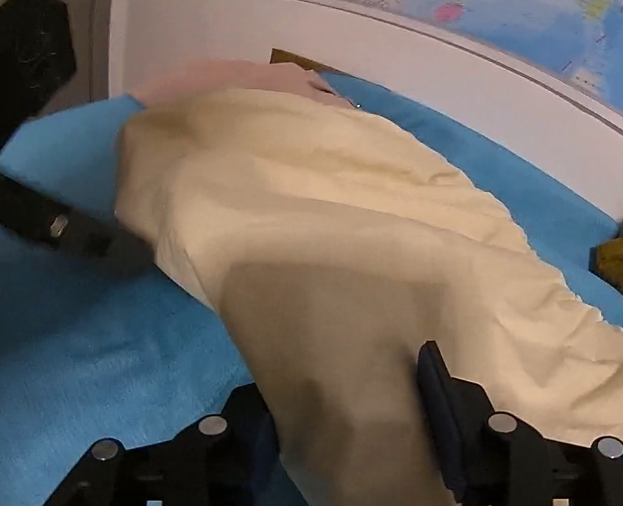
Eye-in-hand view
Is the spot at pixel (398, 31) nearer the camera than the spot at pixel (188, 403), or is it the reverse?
spot at pixel (188, 403)
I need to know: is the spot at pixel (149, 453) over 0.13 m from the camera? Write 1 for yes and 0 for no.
0
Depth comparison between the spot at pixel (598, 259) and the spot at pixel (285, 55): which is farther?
spot at pixel (285, 55)
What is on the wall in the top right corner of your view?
It looks like part of a map, mostly blue with a few coloured patches.
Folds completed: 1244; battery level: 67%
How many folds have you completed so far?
I have completed 1244 folds.
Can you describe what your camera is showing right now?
Black gripper fingers are around a rumpled cream cloth above a blue fabric surface, with a pale wall or panel and part of a map behind.
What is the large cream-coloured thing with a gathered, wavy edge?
It is a piece of fabric with a ruffled edge.
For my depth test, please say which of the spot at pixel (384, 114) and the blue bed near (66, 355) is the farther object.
spot at pixel (384, 114)
